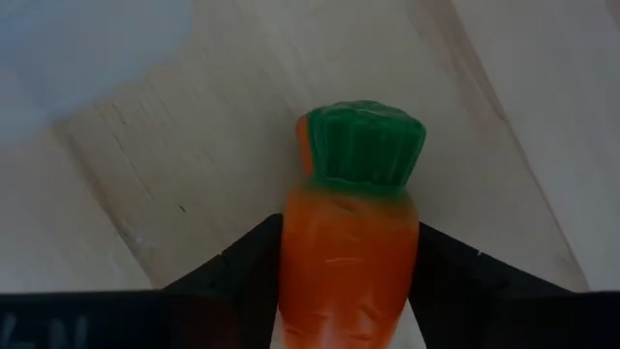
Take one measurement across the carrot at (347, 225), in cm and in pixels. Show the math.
Real size ≈ 3.4 cm
Endpoints: (284, 221), (418, 230)
Size in the image = √((418 - 284)² + (230 - 221)²) = 134 px
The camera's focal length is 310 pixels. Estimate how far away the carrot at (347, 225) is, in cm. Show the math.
Distance = focal length · real size / size in the image = 310 · 3.4 / 134 = 7.9 cm
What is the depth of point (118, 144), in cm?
9.7
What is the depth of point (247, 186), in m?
0.099
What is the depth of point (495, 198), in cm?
10.2
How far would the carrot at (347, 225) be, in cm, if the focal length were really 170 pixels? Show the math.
Distance = focal length · real size / size in the image = 170 · 3.4 / 134 = 4.3 cm
